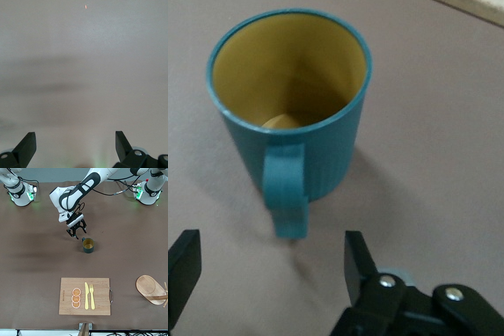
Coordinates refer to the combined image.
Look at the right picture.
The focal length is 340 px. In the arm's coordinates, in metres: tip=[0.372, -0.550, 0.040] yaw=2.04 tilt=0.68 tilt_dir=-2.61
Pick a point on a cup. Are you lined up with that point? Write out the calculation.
Cup: pixel (290, 103)
Going straight down, the gripper lands at: (281, 277)
Gap right in the image ≈ 0.009 m
Gap up in the image ≈ 0.119 m
Image right, in the arm's axes = (cos(yaw), sin(yaw)) = (cos(2.04), sin(2.04)) = (-0.452, 0.892)
Image up, in the arm's axes = (-sin(yaw), cos(yaw)) = (-0.892, -0.452)
Move = gap right · image right + gap up · image up = 0.009 · (-0.452, 0.892) + 0.119 · (-0.892, -0.452) = (-0.110, -0.046) m
New position = tip + move = (0.372, -0.550) + (-0.110, -0.046) = (0.262, -0.596) m
Length of the move = √((-0.110)² + (-0.046)²) = 0.119 m
Lined up (within 0.02 m)? 0.119 ≥ 0.02, so no
